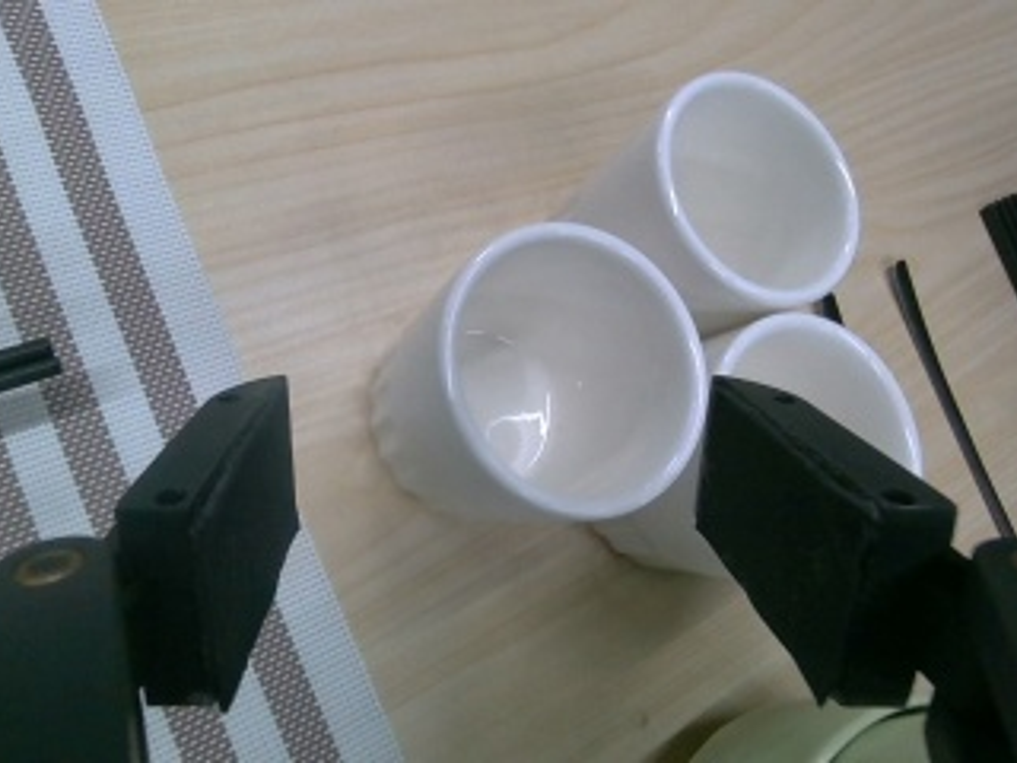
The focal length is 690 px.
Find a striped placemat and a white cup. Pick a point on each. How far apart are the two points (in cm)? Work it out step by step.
Striped placemat: pixel (11, 230), depth ≈ 17.8 cm
White cup: pixel (538, 386), depth ≈ 21.2 cm
Difference across the image ≈ 14.8 cm
Depth difference = 21.2 − 17.8 = 3.4 cm
Distance = √(difference across the image² + depth difference²) = √(14.8² + 3.4²) = 15.2 cm
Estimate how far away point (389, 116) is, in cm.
22.1
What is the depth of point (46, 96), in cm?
18.8
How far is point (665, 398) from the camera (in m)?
0.16
